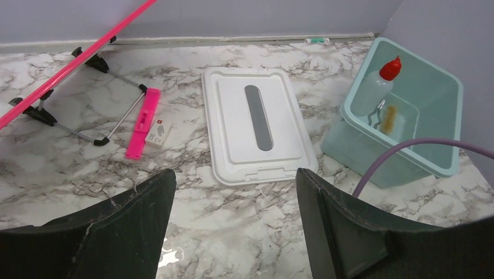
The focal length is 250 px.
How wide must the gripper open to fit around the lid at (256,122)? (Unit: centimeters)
Around 21.1 cm, I'd say.
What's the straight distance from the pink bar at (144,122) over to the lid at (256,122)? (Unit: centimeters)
roughly 22.1 cm
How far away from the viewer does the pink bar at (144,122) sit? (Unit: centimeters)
Roughly 47.8 cm from the viewpoint.
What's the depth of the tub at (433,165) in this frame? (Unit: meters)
It's roughly 0.402 m from the lens.
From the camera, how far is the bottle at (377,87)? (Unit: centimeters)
That's 55.0 cm.
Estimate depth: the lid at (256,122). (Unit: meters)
Looks like 0.531 m.
